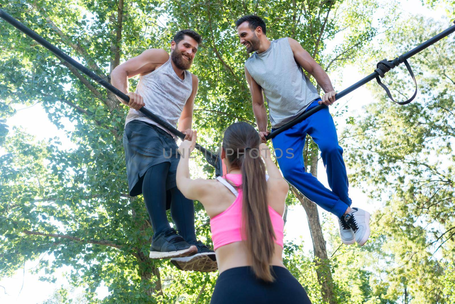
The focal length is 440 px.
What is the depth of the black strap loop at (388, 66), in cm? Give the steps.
Opposite edges: (385, 59), (405, 104)
True size ≈ 34.2 cm
Size in the image = √((405 - 385)² + (104 - 59)²) = 49 px
Depth = focal length · true size / size in the image = 440 · 34.2 / 49 = 307.1 cm
